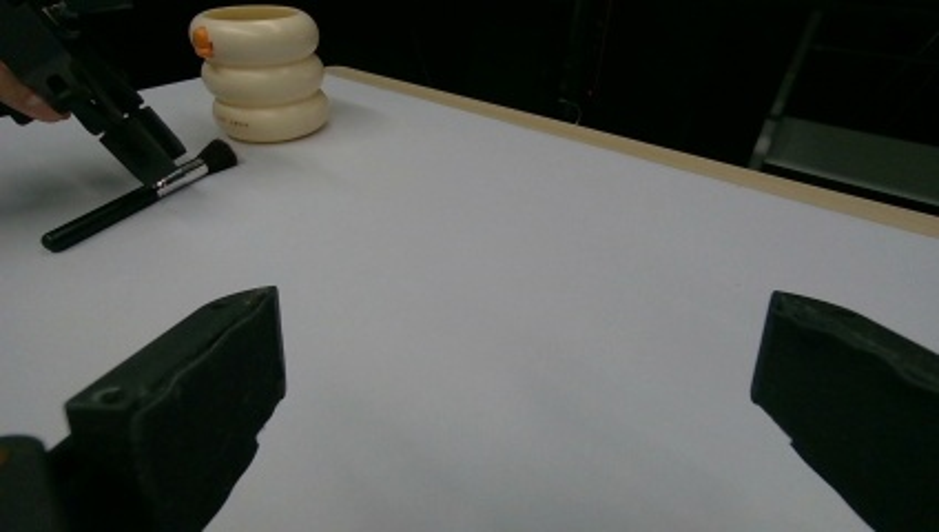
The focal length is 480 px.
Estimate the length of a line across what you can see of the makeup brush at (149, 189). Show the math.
Physical size ≈ 14.6 cm
Opposite edges: (42, 243), (230, 149)
Apparent size = √((230 - 42)² + (243 - 149)²) = 210 px
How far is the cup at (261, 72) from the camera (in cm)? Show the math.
Physical size ≈ 9.9 cm
Opposite edges: (203, 81), (321, 63)
Apparent size = √((321 - 203)² + (81 - 63)²) = 119 px
Depth = focal length × physical size / apparent size = 480 × 9.9 / 119 = 39.9 cm
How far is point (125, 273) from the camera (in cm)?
28.5
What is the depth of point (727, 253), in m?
0.305
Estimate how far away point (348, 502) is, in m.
0.176
